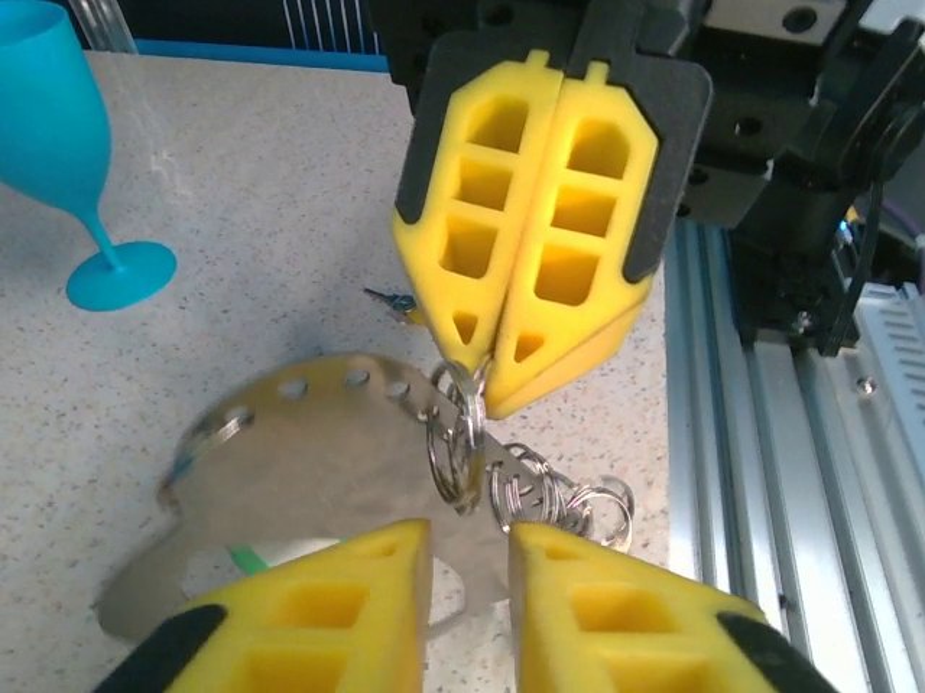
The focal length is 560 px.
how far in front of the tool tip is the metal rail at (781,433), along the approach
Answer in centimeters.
18.8

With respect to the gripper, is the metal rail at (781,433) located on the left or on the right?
right

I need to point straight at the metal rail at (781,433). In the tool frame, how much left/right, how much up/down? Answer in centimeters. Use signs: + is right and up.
[17.1, -11.1]

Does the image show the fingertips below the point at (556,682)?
no

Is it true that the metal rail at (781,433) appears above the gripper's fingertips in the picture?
yes

